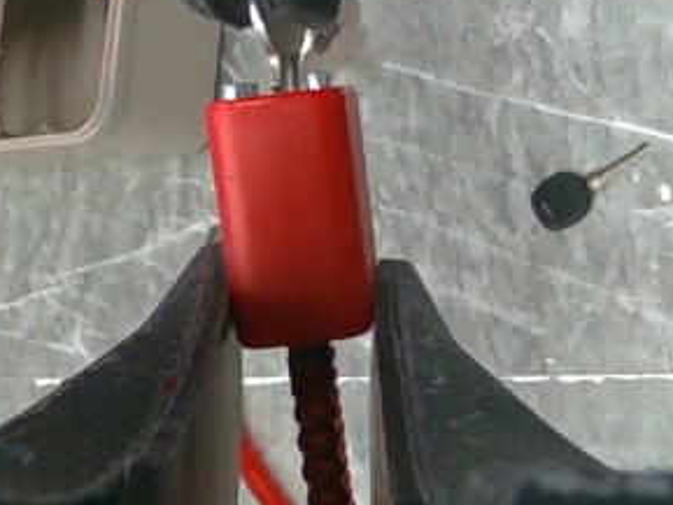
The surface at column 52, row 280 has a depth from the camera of 67.2cm.
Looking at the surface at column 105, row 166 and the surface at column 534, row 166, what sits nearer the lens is the surface at column 534, row 166.
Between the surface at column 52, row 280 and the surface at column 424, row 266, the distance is 27.3cm.
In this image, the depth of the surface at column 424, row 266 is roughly 53.0cm.
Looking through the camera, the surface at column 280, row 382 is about 56.8cm away.
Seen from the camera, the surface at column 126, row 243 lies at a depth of 64.1cm.
